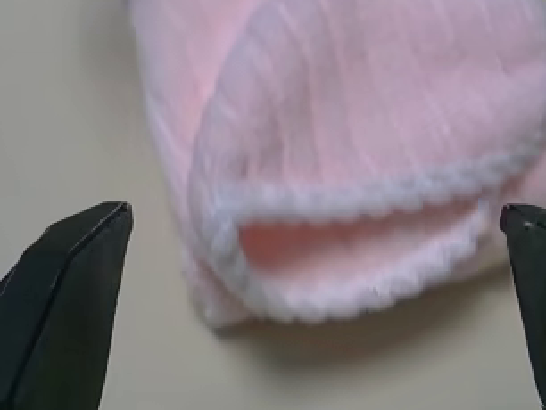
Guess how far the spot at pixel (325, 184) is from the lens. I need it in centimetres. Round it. ~20 centimetres
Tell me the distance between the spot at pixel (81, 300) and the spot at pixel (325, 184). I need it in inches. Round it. ~4 inches
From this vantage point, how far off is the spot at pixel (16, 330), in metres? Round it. ~0.09 metres
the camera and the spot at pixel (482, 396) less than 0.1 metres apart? no
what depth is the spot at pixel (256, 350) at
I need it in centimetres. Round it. ~20 centimetres
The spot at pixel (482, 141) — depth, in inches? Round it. ~8 inches
